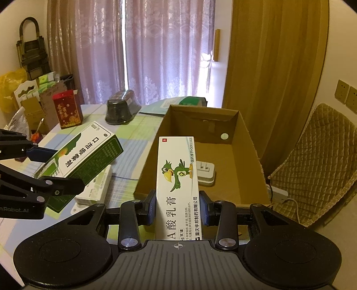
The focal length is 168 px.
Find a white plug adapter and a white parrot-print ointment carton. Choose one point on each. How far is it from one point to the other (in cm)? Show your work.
White plug adapter: pixel (206, 172), depth ≈ 40.7 cm
White parrot-print ointment carton: pixel (178, 187), depth ≈ 13.6 cm
Gap across the image ≈ 7.3 cm
Depth gap = 40.7 - 13.6 = 27.1 cm
Straight-line distance = √(gap across the image² + depth gap²) = √(7.3² + 27.1²) = 28.1 cm
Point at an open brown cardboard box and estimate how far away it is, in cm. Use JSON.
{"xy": [252, 156], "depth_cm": 32.5}
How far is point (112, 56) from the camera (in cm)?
133.9
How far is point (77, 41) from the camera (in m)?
1.18
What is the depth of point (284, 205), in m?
0.69
